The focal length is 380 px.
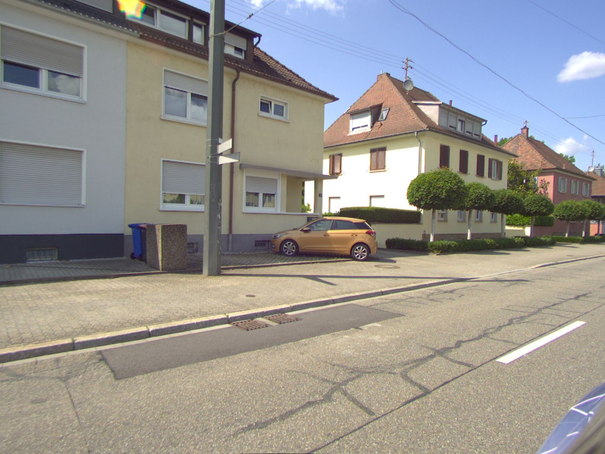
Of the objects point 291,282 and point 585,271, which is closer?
point 291,282

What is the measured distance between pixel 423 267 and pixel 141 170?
953 centimetres

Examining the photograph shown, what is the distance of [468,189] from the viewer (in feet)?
61.5

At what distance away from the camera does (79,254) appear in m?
10.5

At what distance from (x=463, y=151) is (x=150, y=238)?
22090 mm

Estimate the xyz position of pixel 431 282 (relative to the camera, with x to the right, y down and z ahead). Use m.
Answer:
(3.23, 1.34, 9.65)

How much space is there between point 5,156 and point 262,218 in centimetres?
842

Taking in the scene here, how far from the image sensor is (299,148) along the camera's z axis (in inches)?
634

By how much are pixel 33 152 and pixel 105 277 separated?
14.7 ft

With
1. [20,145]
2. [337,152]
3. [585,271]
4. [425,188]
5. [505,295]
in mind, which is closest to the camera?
[505,295]

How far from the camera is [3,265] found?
8.90 meters

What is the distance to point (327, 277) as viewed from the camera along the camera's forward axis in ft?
31.1

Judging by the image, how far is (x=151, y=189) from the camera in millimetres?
11888

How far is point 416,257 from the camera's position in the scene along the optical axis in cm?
1568

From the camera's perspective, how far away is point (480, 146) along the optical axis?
27.0m

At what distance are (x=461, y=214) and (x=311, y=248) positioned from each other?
53.2 feet

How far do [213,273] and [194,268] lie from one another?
73 cm

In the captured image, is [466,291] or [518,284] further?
[518,284]

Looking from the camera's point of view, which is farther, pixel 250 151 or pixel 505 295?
pixel 250 151

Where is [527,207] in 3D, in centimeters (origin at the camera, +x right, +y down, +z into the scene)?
(1590, -137, 2756)

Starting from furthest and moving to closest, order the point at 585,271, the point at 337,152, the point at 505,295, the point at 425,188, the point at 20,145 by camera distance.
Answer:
the point at 337,152, the point at 425,188, the point at 585,271, the point at 20,145, the point at 505,295

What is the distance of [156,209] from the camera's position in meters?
12.0

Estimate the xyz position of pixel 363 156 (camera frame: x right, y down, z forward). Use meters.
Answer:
(4.16, -4.69, 26.14)
